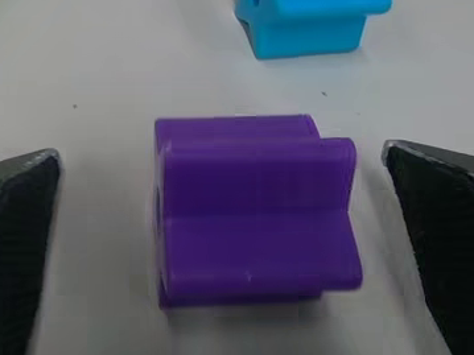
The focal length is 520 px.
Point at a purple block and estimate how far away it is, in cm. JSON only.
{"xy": [252, 225], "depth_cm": 8.2}
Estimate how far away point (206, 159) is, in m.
0.079
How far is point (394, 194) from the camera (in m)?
0.109
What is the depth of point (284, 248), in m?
0.080
